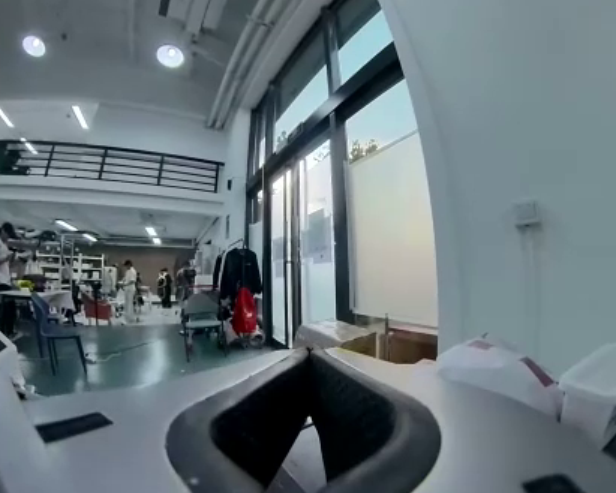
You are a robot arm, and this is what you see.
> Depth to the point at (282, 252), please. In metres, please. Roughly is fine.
approximately 2.80 metres
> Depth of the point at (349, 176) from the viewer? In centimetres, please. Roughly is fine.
approximately 186 centimetres
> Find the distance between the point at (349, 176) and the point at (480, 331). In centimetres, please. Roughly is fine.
approximately 151 centimetres
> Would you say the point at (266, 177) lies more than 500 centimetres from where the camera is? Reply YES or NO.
NO
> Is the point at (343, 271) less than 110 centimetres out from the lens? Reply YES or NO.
NO
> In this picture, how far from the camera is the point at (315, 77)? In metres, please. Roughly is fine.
approximately 2.43 metres
